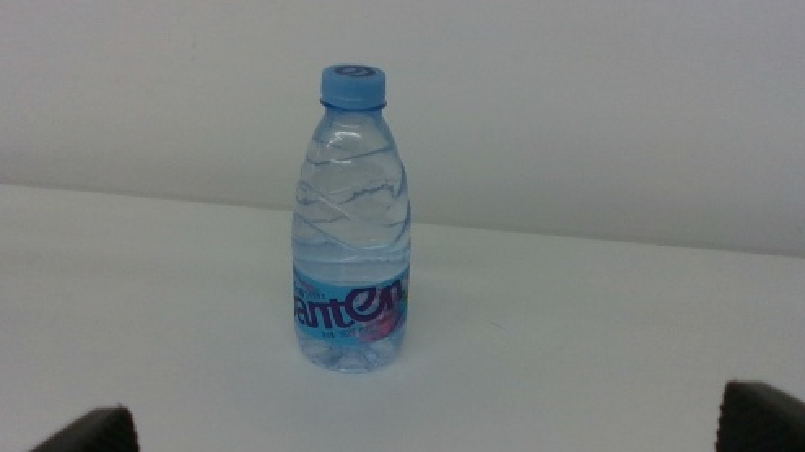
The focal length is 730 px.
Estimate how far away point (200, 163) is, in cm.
62.9
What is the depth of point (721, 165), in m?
0.599
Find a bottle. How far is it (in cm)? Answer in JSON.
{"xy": [350, 221], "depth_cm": 35.8}
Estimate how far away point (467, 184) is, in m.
0.621
